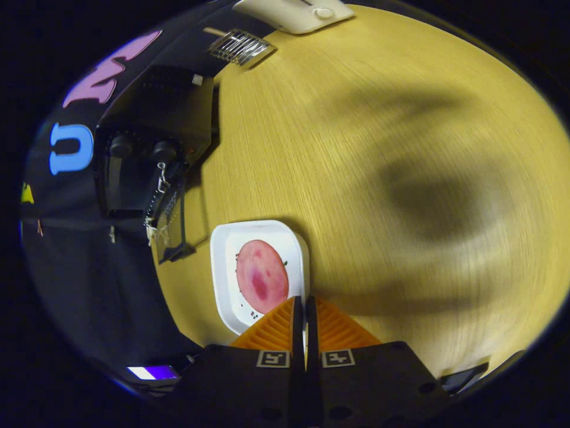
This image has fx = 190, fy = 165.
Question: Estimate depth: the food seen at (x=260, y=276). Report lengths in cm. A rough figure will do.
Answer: The distance between the camera and the food seen at (x=260, y=276) comes out to 19 cm.

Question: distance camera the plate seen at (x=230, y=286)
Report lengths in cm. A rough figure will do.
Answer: The distance between the camera and the plate seen at (x=230, y=286) comes out to 24 cm.

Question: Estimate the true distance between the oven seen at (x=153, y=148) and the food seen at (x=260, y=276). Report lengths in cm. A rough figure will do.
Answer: The actual distance between the oven seen at (x=153, y=148) and the food seen at (x=260, y=276) is close to 24 cm.

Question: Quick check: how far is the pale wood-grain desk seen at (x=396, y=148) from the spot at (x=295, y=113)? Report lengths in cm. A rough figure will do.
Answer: Between the pale wood-grain desk seen at (x=396, y=148) and the spot at (x=295, y=113), the distance is 11 cm.

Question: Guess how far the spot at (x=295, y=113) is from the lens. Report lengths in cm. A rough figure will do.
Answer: From the viewpoint of this photo, the spot at (x=295, y=113) is 17 cm away.

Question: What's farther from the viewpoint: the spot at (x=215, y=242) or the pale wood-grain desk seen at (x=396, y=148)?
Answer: Of the pair the spot at (x=215, y=242) and the pale wood-grain desk seen at (x=396, y=148), the one farther out is the spot at (x=215, y=242).

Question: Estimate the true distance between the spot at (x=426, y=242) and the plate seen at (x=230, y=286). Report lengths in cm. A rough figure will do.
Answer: The segment joining the spot at (x=426, y=242) and the plate seen at (x=230, y=286) has a length of 23 cm.

